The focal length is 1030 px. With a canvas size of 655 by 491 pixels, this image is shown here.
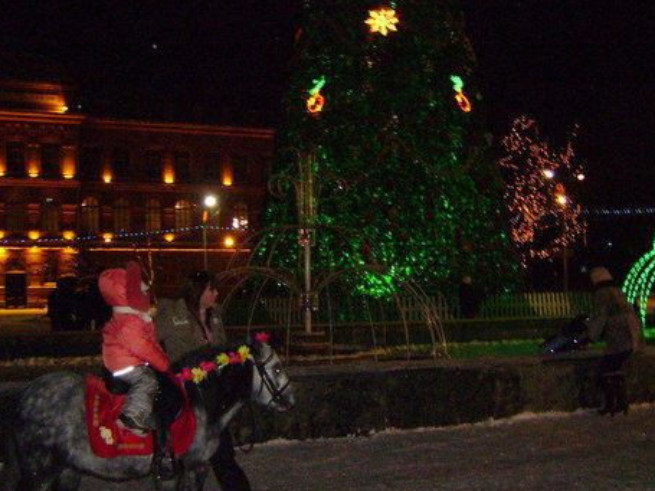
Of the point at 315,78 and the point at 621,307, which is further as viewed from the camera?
the point at 315,78

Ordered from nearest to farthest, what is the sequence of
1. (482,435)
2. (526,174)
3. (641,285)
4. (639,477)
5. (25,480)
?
(25,480) < (639,477) < (482,435) < (641,285) < (526,174)

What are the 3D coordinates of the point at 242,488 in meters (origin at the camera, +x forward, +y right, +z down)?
(6.88, -0.57, 1.62)

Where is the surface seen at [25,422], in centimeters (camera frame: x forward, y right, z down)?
(608, -178, 104)

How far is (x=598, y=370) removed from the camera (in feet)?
39.5

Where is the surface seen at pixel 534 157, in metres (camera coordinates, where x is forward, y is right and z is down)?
(45.61, 9.19, -3.90)

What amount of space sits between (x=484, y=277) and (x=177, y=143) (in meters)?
45.3

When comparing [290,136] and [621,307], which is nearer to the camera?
[621,307]

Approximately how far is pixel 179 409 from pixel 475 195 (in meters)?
15.5

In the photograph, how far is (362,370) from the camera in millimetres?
10697

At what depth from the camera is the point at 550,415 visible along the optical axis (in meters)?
11.7

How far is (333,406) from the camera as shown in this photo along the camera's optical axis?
10.4 m

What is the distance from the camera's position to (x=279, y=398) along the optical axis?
21.8 ft

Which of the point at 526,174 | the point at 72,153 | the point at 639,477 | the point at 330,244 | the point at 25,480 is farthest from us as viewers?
the point at 72,153

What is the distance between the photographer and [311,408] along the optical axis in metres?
10.3

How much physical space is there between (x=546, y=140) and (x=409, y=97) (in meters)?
28.1

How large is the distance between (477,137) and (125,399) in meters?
16.3

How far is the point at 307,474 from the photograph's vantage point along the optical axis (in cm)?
867

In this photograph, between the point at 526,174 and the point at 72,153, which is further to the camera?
the point at 72,153

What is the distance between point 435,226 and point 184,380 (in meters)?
14.7

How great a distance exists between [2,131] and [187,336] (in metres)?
53.5

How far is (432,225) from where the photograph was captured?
20722 mm

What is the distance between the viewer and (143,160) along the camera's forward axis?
2486 inches
